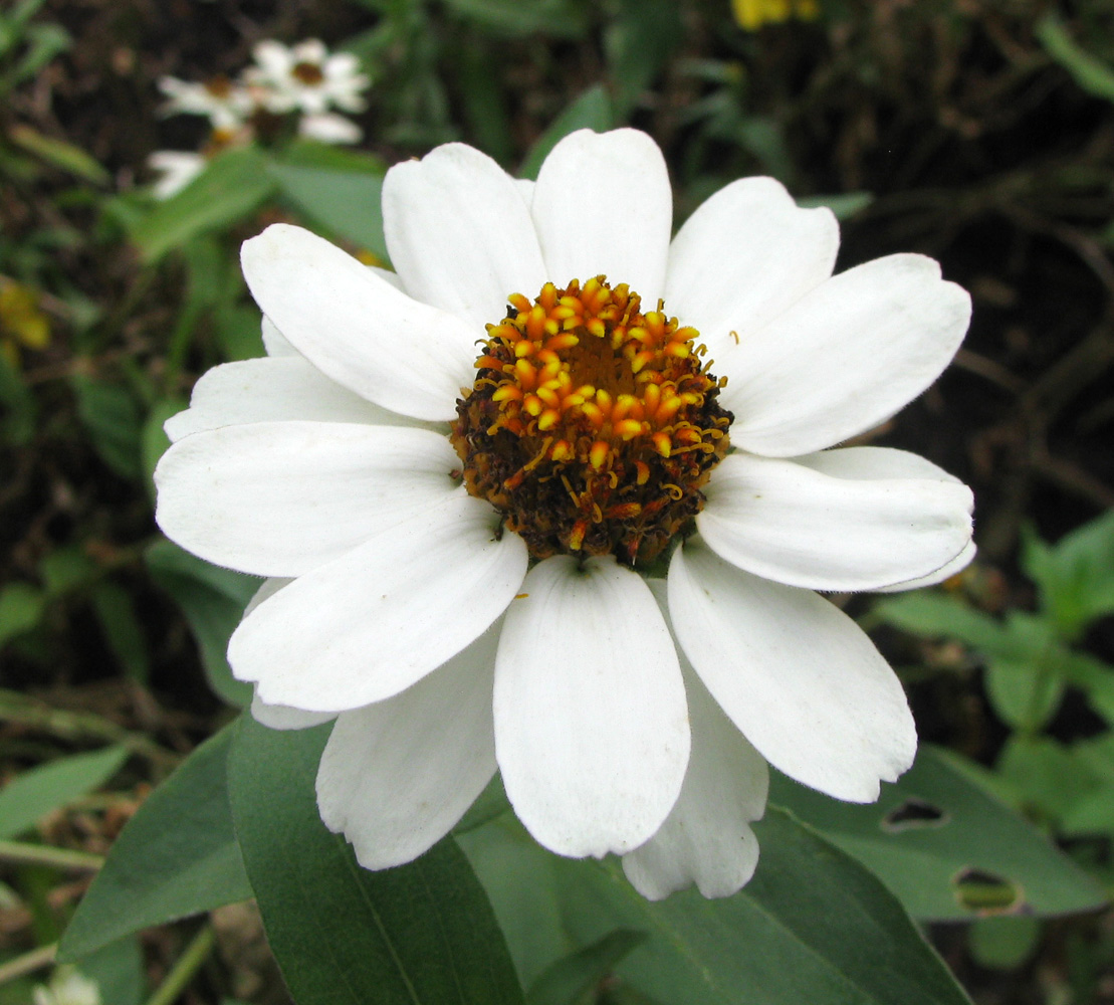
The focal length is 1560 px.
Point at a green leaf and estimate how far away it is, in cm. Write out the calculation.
Position in the image: (166, 857)
Opposite edges: (77, 960), (233, 728)
Apparent size = sqrt((233 - 77)^2 + (960 - 728)^2) = 280 px
Real size: about 1.4 cm
Depth = focal length * real size / apparent size = 1560 * 1.4 / 280 = 7.8 cm
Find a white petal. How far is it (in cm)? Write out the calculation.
Position in the image: (705, 810)
Opposite edges: (663, 583), (687, 885)
Apparent size = sqrt((687 - 663)^2 + (885 - 583)^2) = 303 px
Real size: about 1.4 cm
Depth = focal length * real size / apparent size = 1560 * 1.4 / 303 = 7.2 cm
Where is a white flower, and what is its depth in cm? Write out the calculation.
Position in the image: (569, 485)
Opposite edges: (156, 480), (969, 531)
Apparent size = sqrt((969 - 156)^2 + (531 - 480)^2) = 815 px
Real size: about 4.0 cm
Depth = focal length * real size / apparent size = 1560 * 4.0 / 815 = 7.7 cm
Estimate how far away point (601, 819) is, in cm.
6.7
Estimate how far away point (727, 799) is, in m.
0.074
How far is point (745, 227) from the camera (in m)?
0.085
